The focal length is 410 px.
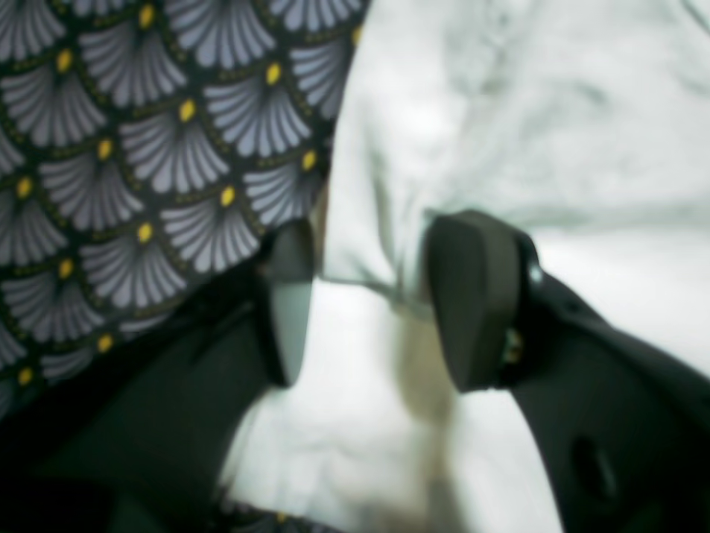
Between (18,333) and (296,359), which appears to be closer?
(296,359)

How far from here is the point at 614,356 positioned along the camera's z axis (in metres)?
0.06

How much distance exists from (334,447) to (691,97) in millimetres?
155

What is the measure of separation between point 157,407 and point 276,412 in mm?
66

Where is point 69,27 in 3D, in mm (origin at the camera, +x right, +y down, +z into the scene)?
(-84, -71, 126)

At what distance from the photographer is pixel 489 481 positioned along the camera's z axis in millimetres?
133

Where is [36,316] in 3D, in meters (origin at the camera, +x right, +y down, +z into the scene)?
(-0.103, 0.016, 0.138)

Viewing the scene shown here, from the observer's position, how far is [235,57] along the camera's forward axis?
125 millimetres

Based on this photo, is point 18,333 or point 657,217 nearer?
point 657,217

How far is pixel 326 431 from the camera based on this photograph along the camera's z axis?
13.1 cm

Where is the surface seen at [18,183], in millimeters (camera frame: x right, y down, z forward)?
(-104, -26, 133)

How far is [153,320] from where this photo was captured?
138mm

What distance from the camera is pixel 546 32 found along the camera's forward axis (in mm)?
110

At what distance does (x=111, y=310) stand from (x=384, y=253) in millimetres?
92

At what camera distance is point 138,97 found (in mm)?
127

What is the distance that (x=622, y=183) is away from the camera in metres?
0.11

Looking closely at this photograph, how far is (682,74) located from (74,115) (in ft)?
0.60

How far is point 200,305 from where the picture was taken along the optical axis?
0.08 m

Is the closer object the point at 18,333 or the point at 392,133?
the point at 392,133

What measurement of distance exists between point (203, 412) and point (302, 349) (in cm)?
3.7

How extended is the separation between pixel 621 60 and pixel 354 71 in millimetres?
78
